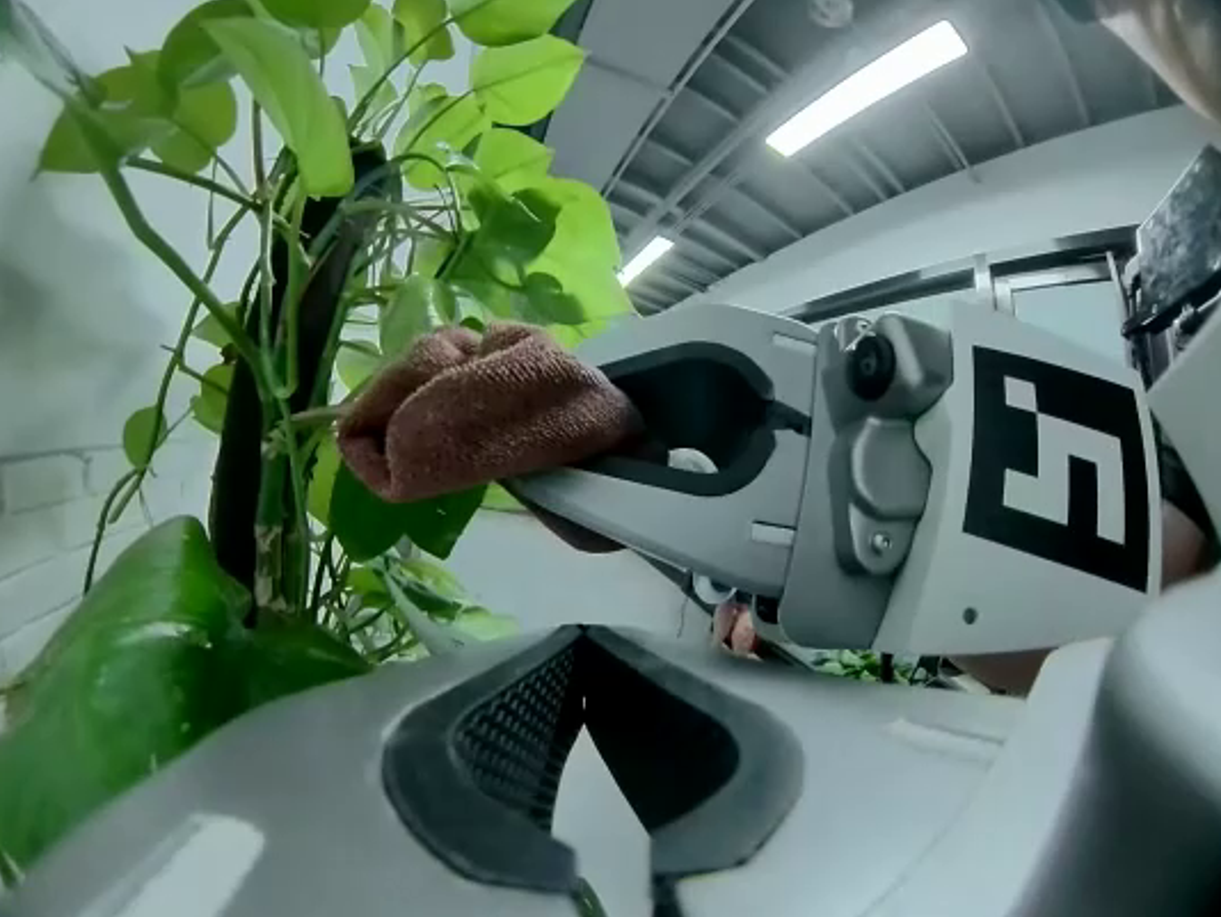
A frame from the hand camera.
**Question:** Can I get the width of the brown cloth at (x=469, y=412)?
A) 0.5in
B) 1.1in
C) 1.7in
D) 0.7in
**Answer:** C

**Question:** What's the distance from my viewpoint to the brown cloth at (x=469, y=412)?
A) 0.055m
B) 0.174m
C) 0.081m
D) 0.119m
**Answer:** C

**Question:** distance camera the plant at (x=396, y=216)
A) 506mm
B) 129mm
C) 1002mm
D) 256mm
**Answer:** D

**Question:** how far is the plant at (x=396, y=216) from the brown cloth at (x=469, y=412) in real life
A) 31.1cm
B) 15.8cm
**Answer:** A

